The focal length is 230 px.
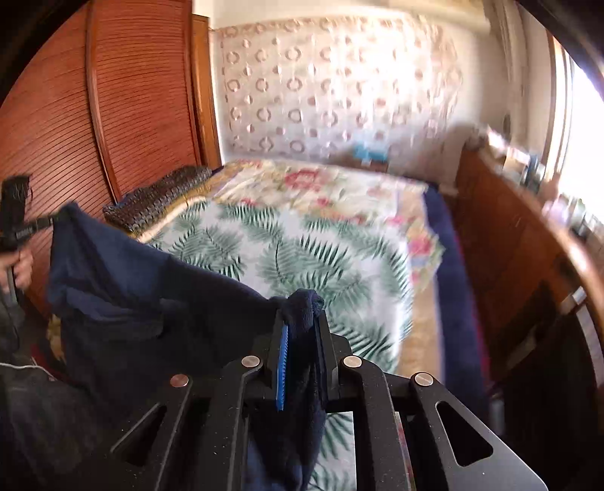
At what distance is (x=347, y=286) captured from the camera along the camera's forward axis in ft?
1.20

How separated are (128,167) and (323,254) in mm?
1074

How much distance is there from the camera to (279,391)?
6.7 cm

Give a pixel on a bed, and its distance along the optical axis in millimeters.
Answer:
(302, 242), 457 millimeters

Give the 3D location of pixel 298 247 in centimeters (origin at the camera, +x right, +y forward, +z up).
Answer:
(-0.4, 44.3, 2.0)

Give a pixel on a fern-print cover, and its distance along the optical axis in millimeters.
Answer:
(287, 264), 407 millimeters

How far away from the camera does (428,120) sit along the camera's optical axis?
1570 millimetres

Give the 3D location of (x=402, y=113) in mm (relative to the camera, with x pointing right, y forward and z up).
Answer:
(886, 1620, 1262)

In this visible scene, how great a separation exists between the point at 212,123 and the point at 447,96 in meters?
2.31

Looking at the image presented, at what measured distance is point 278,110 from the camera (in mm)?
1909

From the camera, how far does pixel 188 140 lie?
1223 mm

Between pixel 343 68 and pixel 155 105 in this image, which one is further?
pixel 343 68

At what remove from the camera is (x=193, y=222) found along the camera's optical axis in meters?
0.51

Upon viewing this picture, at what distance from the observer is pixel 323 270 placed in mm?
396

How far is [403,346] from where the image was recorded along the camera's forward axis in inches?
21.57

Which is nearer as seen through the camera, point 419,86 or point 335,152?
point 419,86

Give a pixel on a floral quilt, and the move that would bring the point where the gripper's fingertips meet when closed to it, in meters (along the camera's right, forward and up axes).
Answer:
(321,185), offset (0.113, 1.131, 0.441)

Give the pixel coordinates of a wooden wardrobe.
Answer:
[94,106]

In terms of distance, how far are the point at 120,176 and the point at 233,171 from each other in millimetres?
746

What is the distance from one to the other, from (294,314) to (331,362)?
3.6 cm

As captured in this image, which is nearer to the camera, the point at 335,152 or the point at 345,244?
the point at 345,244
